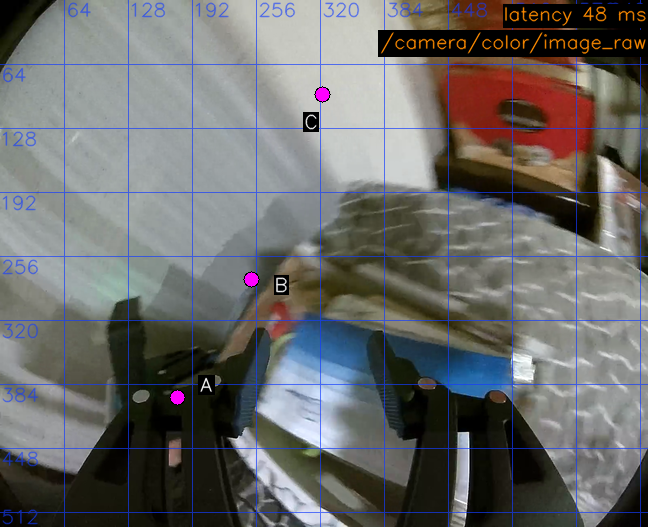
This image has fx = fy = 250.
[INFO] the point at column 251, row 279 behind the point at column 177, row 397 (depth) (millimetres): 511
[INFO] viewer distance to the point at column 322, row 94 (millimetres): 285
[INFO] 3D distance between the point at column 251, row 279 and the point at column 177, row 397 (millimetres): 523
